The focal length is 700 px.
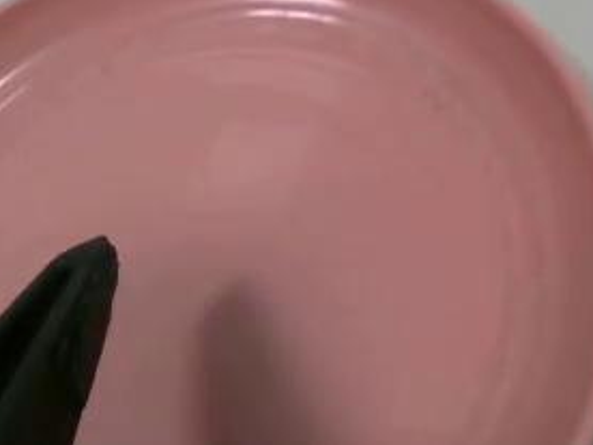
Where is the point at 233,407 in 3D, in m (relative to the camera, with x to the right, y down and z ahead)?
(-0.012, 0.034, 0.126)

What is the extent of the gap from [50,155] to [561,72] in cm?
11.4

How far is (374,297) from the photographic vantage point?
0.129 meters

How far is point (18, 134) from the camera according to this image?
0.174 m

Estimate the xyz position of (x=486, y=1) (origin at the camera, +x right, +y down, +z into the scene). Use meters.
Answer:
(0.036, -0.042, 0.136)

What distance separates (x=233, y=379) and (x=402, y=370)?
0.104 ft

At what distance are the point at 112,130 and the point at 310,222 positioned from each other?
5.6cm

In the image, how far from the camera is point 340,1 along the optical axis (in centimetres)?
15.3

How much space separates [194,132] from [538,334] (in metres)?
0.086

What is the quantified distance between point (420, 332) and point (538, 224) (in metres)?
0.029

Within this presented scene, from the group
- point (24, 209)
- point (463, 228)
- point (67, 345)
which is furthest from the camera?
point (24, 209)

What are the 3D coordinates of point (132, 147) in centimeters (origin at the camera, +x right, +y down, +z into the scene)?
(-3.7, -1.7, 16.2)

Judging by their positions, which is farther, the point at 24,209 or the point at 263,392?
the point at 24,209

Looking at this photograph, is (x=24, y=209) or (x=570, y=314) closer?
(x=570, y=314)

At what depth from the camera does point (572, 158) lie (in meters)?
0.121

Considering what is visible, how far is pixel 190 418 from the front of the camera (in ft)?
0.418

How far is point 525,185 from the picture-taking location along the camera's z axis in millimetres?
130

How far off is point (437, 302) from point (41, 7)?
11.5cm

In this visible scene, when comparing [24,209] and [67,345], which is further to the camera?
[24,209]

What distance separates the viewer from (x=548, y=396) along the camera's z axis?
0.110 m

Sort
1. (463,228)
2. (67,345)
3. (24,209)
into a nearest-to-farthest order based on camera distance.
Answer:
(67,345), (463,228), (24,209)

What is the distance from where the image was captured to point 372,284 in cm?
13.0

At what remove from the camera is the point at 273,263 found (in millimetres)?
139
